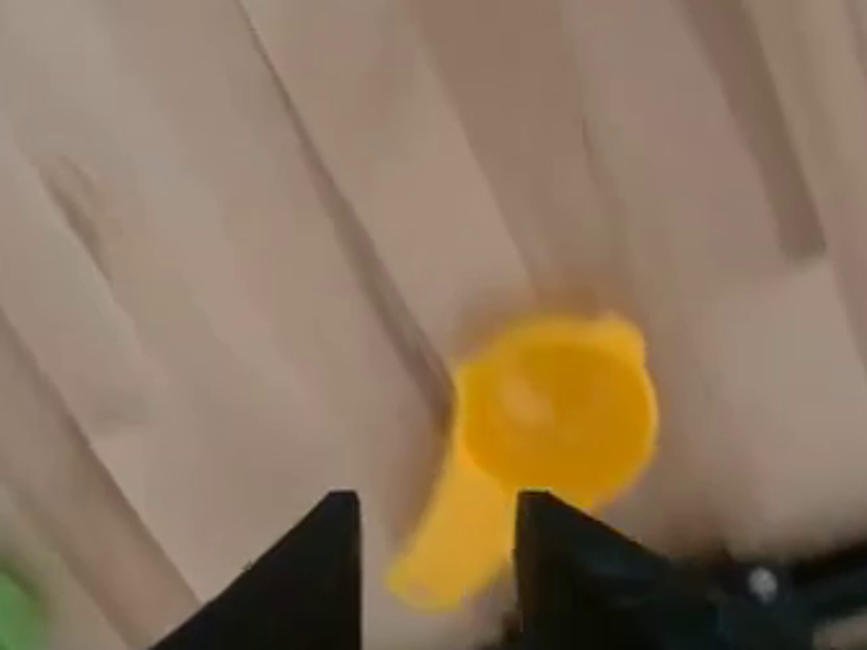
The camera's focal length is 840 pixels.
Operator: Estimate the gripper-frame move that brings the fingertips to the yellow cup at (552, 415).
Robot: 5.1 cm right / 5.4 cm down / 16.2 cm forward.
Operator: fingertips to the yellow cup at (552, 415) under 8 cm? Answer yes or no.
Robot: No.
